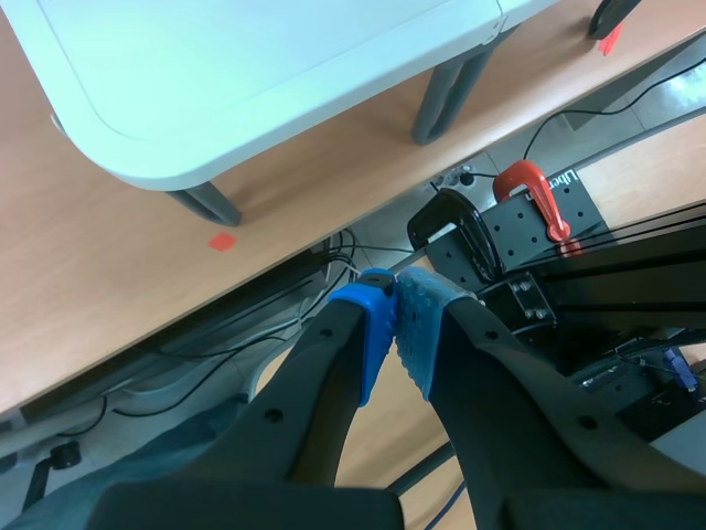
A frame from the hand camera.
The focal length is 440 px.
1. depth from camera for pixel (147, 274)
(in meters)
Approximately 0.471 m
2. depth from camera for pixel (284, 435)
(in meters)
Approximately 0.065 m
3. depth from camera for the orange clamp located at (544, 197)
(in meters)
Approximately 0.453 m
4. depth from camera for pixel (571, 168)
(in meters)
Approximately 0.481 m
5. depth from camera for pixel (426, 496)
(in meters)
Approximately 0.447 m
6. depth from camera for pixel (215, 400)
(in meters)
Approximately 1.154 m
